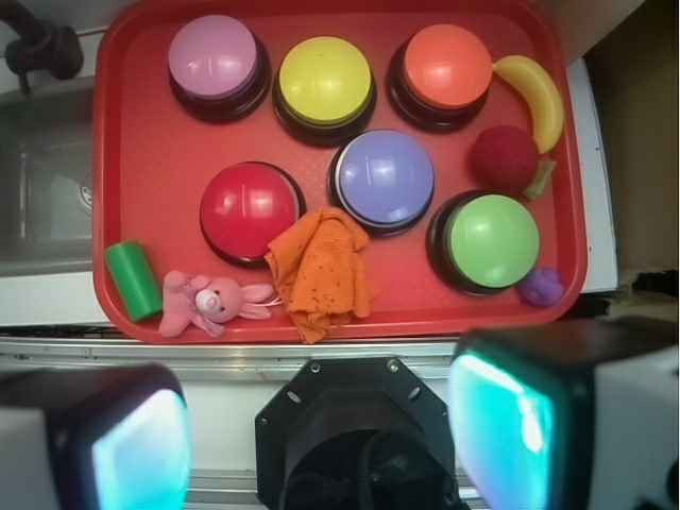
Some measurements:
How wide must the gripper open to fit around the red button? Give it in cm. 6.8
I'd like to know the width of the strawberry. Give it in cm. 6.4
Checking: how far is the strawberry from my camera right now? Give it in cm. 25.9
